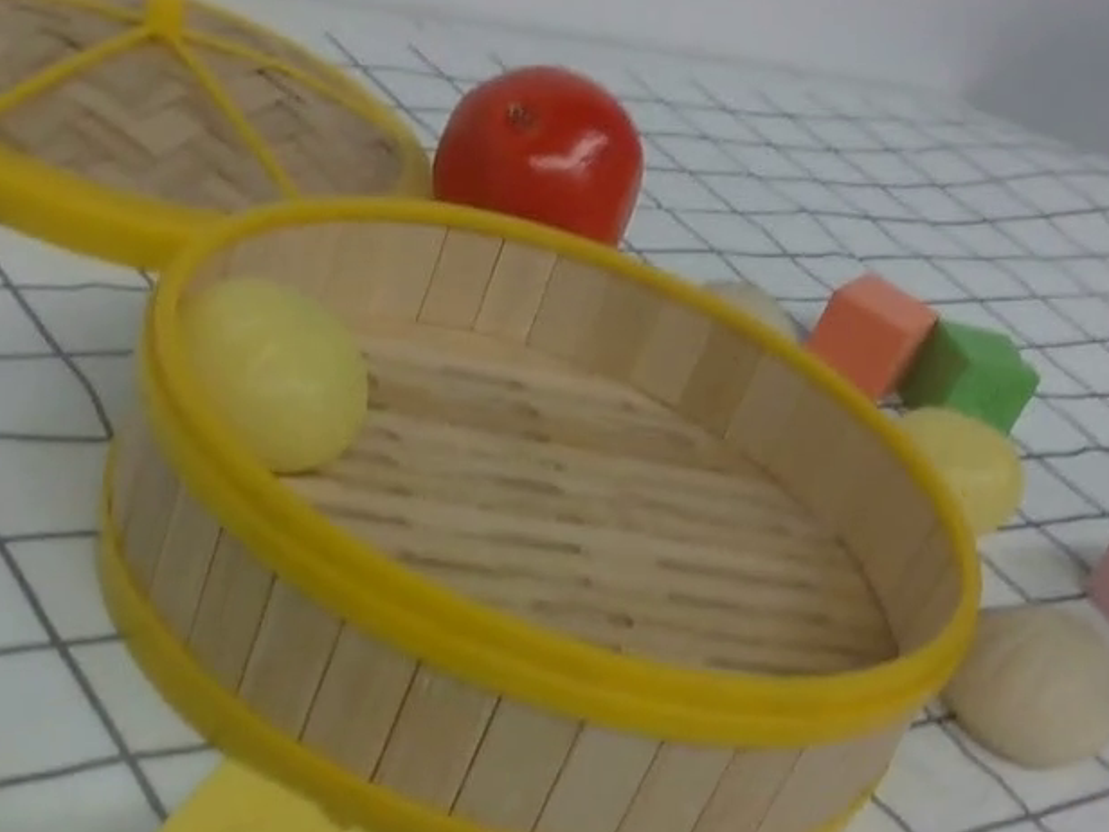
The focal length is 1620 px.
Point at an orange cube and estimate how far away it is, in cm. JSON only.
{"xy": [877, 323], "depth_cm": 62.1}
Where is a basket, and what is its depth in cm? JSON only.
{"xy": [557, 732], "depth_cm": 32.8}
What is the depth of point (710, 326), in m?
0.491
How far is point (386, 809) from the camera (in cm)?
34.8
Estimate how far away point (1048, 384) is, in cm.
71.8
